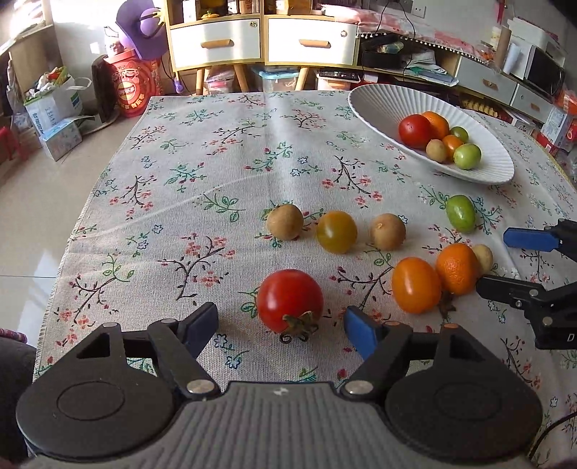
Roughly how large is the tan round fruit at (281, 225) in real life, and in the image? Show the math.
Physical span ≈ 2.5 cm
Edges: (270, 233), (301, 212)
Span in pixels = √((301 − 270)² + (233 − 212)²) = 37 px
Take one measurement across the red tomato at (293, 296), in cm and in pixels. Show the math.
Physical span ≈ 3.5 cm
Edges: (257, 309), (320, 288)
Span in pixels = √((320 − 257)² + (309 − 288)²) = 66 px
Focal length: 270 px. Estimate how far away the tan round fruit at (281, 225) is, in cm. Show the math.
Distance = focal length × physical span / span in pixels = 270 × 2.5 / 37 = 18.2 cm
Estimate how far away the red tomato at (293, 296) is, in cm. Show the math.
Distance = focal length × physical span / span in pixels = 270 × 3.5 / 66 = 14.3 cm
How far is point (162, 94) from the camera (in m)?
1.057
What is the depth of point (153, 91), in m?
0.992
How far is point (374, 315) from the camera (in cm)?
15.6
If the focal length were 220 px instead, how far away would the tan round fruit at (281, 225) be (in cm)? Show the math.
Distance = focal length × physical span / span in pixels = 220 × 2.5 / 37 = 14.9 cm
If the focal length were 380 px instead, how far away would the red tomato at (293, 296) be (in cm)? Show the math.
Distance = focal length × physical span / span in pixels = 380 × 3.5 / 66 = 20.2 cm
